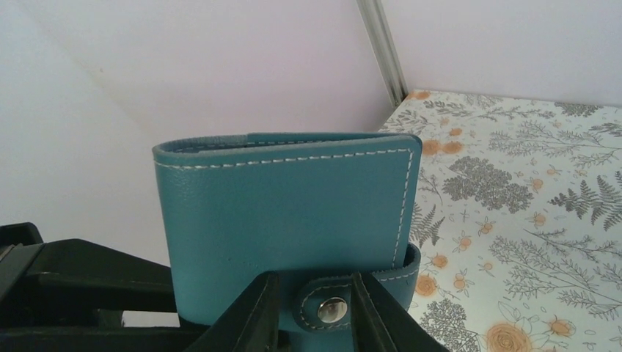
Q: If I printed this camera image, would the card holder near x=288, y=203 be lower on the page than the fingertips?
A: No
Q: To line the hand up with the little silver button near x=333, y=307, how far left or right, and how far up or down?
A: Right 0.2 in; down 0.2 in
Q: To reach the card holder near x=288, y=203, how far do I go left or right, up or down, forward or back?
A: Left 0.3 in; up 1.2 in; forward 0.0 in
